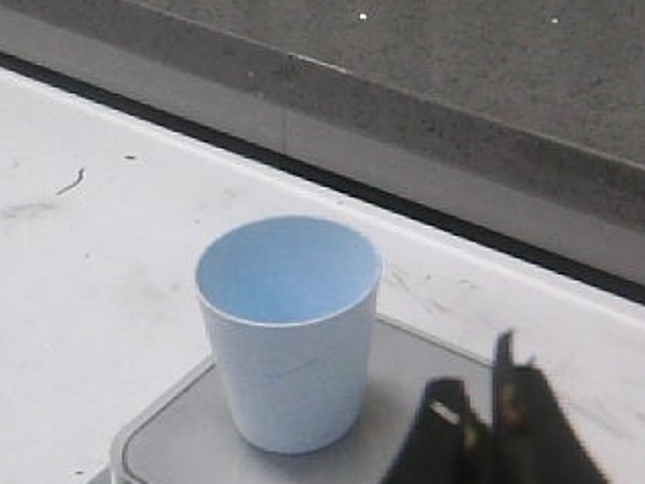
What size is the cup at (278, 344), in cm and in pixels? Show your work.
Physical size ≈ 9.9 cm
Opposite edges: (265, 448), (295, 216)
Size in the image = √((295 − 265)² + (448 − 216)²) = 234 px
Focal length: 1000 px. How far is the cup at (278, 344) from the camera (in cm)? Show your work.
Distance from the camera = focal length × physical size / size in the image = 1000 × 9.9 / 234 = 42.3 cm
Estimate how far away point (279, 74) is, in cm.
66.0
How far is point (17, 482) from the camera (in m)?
0.46
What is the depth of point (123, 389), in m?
0.51
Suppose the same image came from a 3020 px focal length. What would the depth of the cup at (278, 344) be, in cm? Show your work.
Distance from the camera = focal length × physical size / size in the image = 3020 × 9.9 / 234 = 127.8 cm
